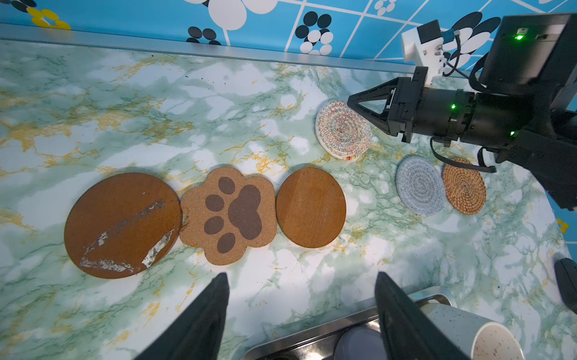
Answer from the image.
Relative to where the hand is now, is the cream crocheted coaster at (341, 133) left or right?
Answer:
Right, no doubt.
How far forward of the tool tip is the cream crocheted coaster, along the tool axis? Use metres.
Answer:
0.277 metres ahead.
